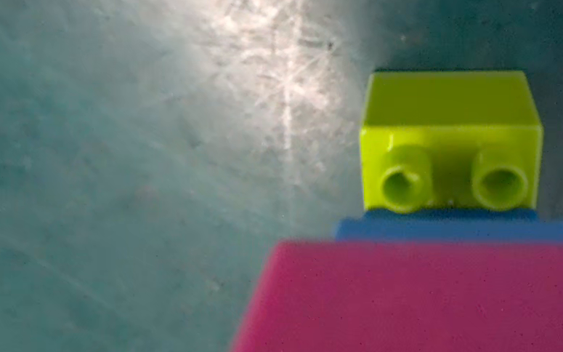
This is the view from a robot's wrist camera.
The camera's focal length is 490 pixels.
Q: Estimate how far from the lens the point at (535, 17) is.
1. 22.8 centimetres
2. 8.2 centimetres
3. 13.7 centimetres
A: 2. 8.2 centimetres
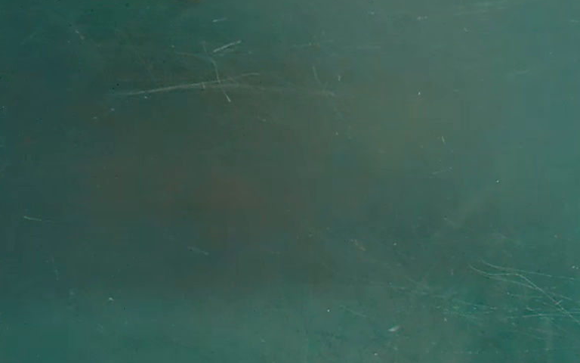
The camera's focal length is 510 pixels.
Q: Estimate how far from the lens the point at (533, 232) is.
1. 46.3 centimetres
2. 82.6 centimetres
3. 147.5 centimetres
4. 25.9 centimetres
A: 4. 25.9 centimetres
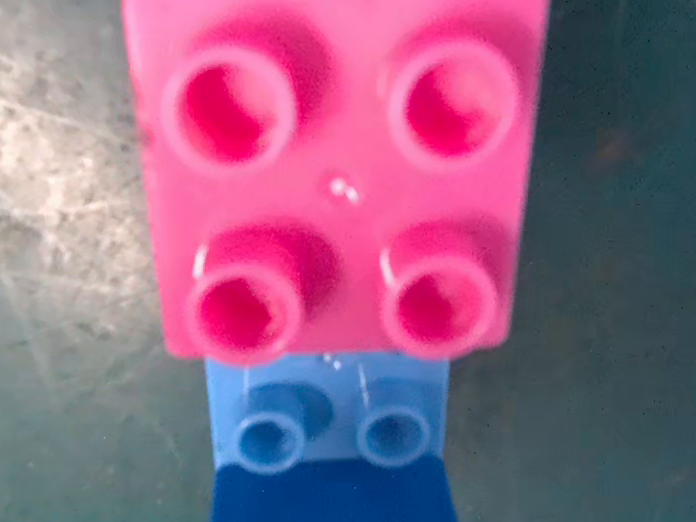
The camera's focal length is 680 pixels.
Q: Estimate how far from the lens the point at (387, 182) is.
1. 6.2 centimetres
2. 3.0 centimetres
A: 1. 6.2 centimetres
